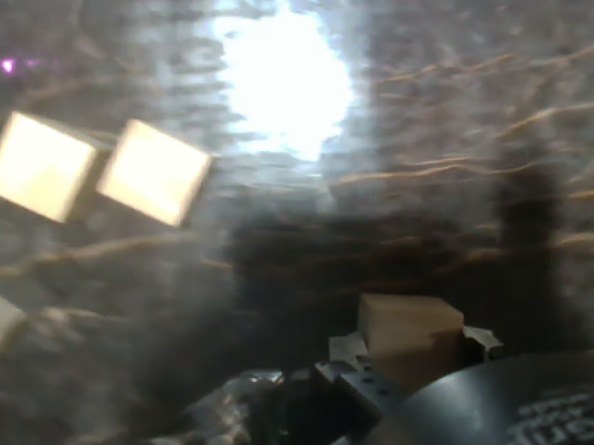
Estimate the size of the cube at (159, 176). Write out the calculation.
True size ≈ 3.2 cm
Opposite edges: (114, 154), (195, 194)
Size in the image = √((195 − 114)² + (194 − 154)²) = 90 px
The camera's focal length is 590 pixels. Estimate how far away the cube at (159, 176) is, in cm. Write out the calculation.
Depth = focal length × true size ÷ size in the image = 590 × 3.2 ÷ 90 = 21.0 cm
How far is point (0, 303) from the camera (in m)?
0.24
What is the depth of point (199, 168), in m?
0.21
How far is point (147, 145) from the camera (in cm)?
21.3
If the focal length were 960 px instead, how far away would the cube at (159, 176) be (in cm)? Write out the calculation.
Depth = focal length × true size ÷ size in the image = 960 × 3.2 ÷ 90 = 34.1 cm
